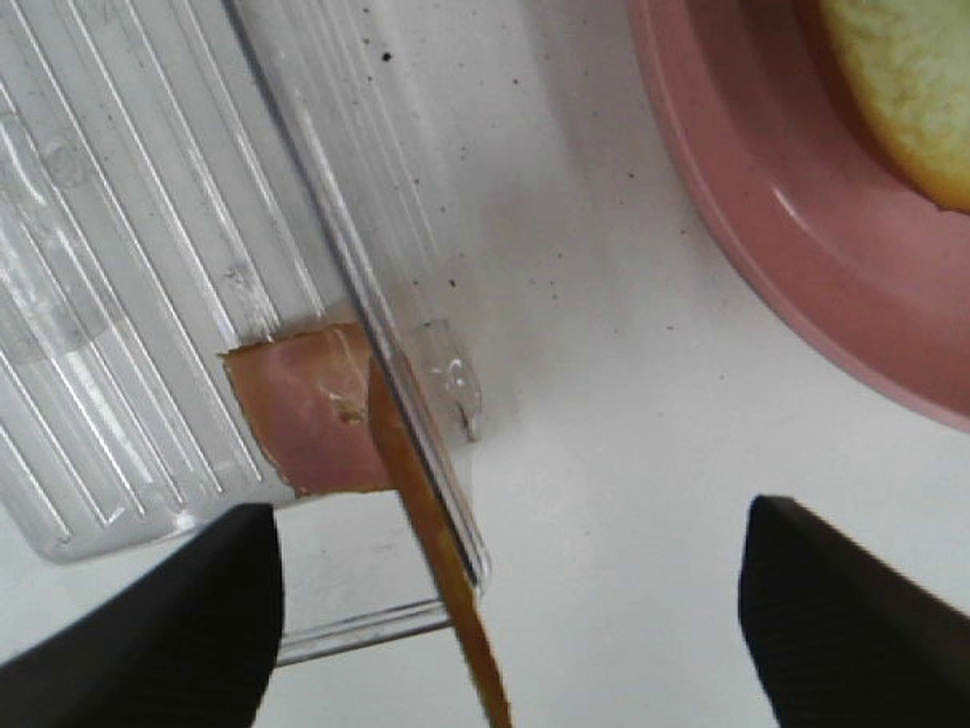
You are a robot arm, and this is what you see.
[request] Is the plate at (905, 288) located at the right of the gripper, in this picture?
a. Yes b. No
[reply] a
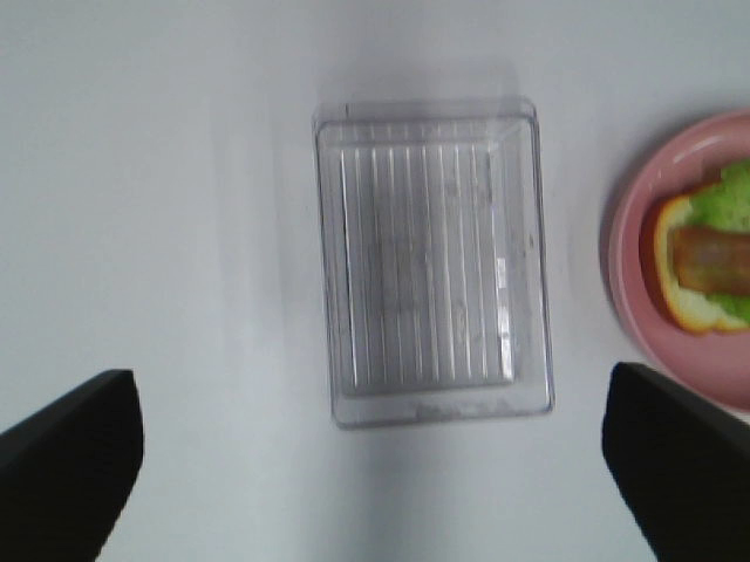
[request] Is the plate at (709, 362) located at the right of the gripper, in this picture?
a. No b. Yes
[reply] b
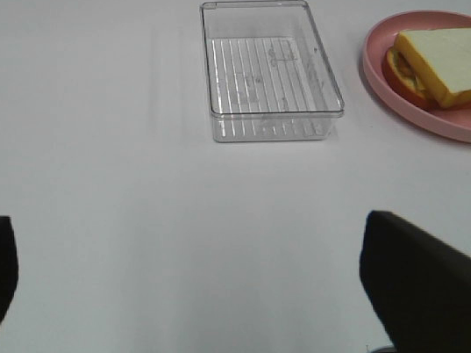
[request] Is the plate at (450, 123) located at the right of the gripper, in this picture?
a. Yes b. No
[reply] a
